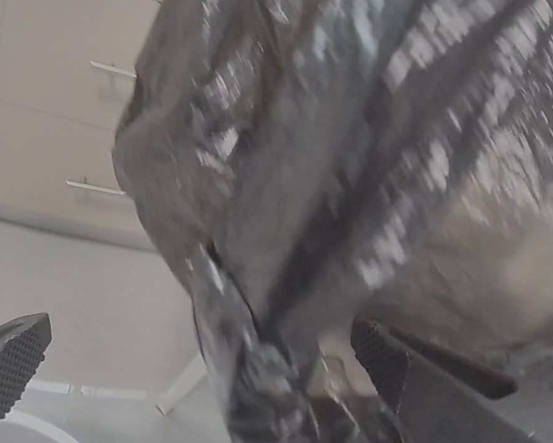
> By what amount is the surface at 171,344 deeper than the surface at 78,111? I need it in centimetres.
20.1
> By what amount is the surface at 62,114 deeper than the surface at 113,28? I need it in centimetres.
5.7
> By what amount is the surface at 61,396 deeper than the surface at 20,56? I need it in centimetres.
10.1
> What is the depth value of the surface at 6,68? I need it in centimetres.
33.7
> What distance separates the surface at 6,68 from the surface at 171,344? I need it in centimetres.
58.9
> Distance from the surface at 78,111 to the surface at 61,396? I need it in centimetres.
47.6
